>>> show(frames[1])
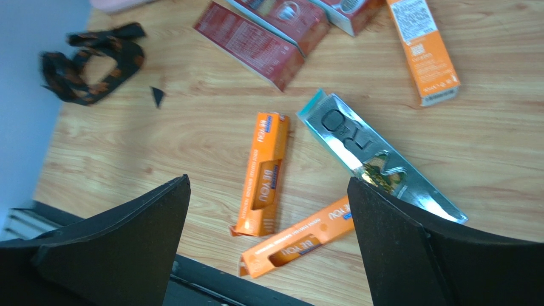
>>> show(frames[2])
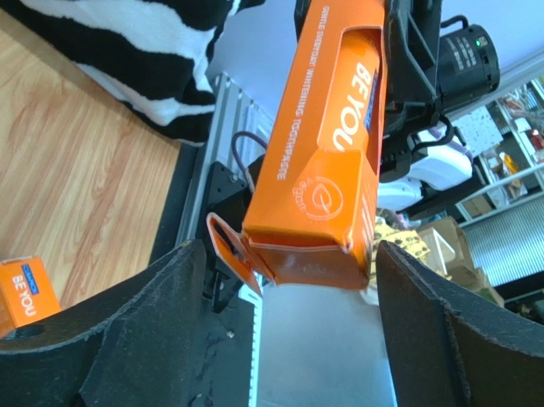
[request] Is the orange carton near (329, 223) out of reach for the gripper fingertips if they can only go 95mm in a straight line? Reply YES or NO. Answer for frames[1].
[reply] YES
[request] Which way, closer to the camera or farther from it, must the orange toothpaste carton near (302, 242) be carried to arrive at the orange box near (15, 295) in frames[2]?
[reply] farther
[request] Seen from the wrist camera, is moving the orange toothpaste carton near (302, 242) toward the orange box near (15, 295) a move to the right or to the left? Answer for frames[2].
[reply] left
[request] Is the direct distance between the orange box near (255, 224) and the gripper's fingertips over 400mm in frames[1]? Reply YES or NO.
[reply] NO
